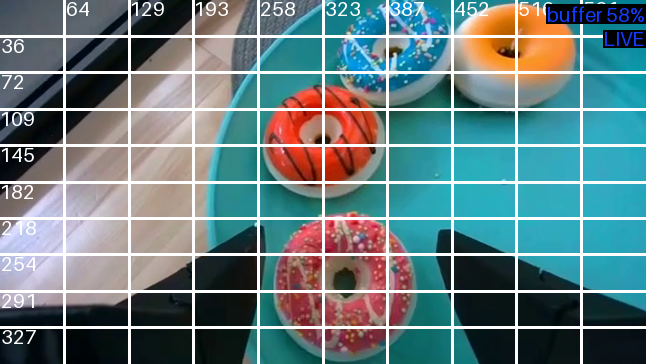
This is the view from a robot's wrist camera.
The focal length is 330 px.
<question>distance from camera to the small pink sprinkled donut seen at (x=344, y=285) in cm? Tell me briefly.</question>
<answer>I'd estimate 11.6 centimetres.</answer>
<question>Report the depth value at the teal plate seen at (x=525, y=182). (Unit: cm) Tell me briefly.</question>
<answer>It's about 12.9 centimetres away.</answer>
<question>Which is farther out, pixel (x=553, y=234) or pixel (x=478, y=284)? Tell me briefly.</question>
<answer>I think pixel (x=553, y=234).</answer>
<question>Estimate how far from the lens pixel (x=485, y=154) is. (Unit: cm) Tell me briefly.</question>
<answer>Maybe 13.6 centimetres.</answer>
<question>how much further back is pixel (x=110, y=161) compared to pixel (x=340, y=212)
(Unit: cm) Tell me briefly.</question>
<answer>Something like 3.4 centimetres.</answer>
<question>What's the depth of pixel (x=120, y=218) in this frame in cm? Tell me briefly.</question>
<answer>It's 15.5 centimetres away.</answer>
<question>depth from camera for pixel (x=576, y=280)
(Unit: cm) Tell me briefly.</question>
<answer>Roughly 11.4 centimetres.</answer>
